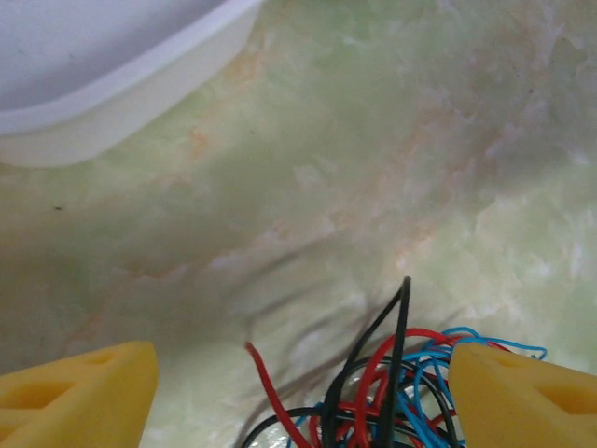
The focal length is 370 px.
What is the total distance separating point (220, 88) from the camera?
0.590ft

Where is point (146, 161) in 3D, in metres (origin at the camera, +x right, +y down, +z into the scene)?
(-0.068, -0.028, 0.163)

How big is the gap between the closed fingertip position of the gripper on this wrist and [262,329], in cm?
7.5

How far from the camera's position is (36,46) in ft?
0.509

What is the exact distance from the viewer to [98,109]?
0.102m

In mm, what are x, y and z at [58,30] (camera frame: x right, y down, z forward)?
(-105, -85, 159)

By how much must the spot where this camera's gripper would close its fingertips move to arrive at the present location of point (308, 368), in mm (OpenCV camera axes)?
(3, 37, 73)

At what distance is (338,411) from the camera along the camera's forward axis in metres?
0.156

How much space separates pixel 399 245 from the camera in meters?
0.195

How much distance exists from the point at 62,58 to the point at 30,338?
11.7cm

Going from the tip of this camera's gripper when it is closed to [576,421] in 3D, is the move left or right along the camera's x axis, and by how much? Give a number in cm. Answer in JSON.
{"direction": "right", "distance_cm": 4.4}

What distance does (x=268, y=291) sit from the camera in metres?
0.169

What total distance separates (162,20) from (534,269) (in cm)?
24.7

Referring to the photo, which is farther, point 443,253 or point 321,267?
point 443,253

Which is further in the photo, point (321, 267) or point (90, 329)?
point (321, 267)

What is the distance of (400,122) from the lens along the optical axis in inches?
8.24

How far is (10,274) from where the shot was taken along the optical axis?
0.461ft

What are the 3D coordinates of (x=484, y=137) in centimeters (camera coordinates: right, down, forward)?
(11.6, -5.3, 22.7)

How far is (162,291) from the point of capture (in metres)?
0.156

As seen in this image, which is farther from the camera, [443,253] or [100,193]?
[443,253]

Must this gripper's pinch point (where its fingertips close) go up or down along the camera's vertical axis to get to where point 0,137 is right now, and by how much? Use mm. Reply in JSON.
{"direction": "up", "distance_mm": 52}

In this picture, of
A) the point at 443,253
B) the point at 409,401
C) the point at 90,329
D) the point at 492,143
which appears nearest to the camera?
the point at 90,329

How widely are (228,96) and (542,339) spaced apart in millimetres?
222

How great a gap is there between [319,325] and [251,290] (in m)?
0.037

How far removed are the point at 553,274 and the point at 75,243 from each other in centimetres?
26.1

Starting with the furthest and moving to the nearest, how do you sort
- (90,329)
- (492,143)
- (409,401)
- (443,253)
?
(492,143) → (443,253) → (409,401) → (90,329)

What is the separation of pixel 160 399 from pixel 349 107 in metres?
0.168
